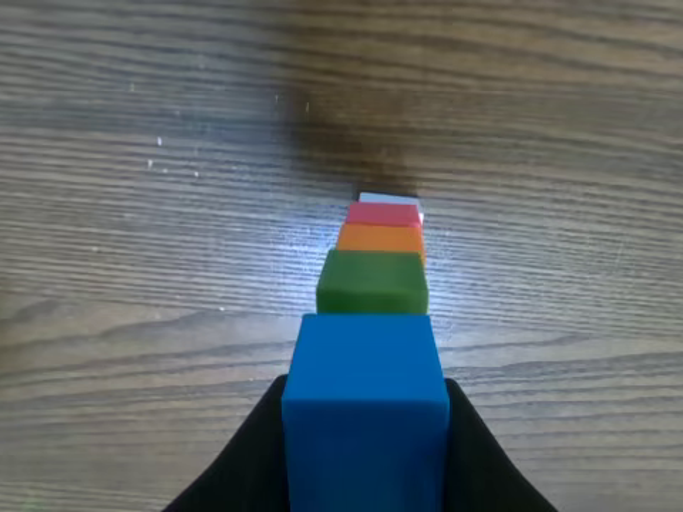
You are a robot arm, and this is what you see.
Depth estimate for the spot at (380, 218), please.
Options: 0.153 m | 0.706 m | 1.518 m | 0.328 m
0.153 m
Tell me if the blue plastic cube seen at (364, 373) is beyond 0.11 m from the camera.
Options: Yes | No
No
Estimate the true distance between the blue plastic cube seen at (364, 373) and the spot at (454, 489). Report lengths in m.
0.023 m
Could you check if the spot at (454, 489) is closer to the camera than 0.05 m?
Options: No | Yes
No
